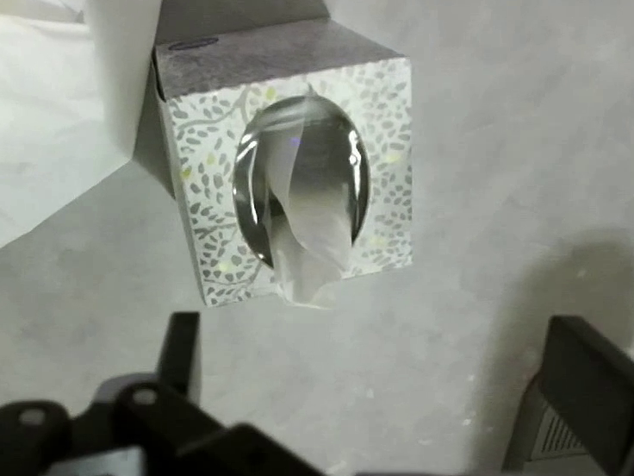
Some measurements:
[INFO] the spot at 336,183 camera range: 30.1 centimetres
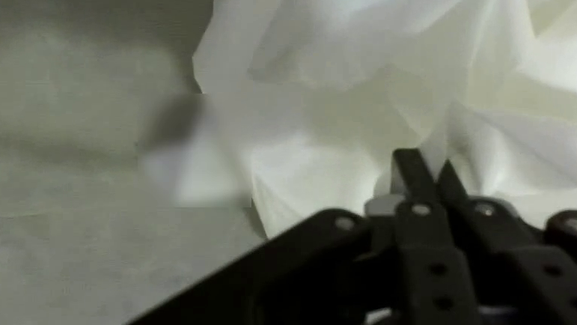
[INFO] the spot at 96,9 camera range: 24.2 centimetres
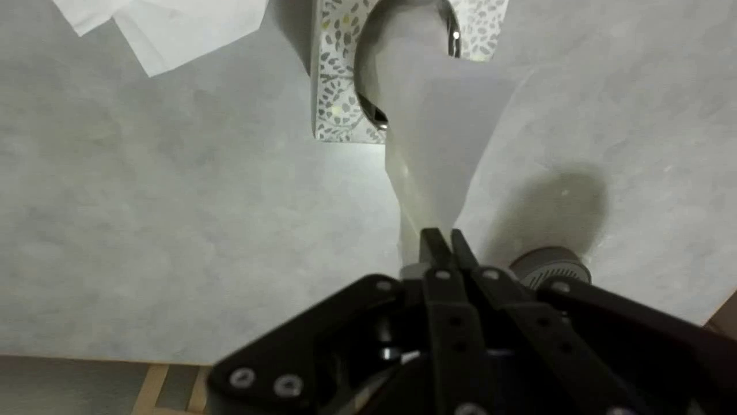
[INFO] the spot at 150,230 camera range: 48.2 centimetres
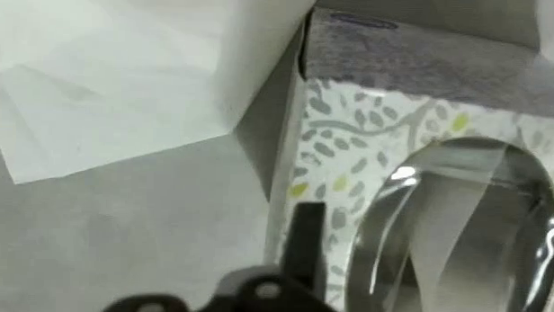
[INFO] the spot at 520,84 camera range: 21.6 centimetres
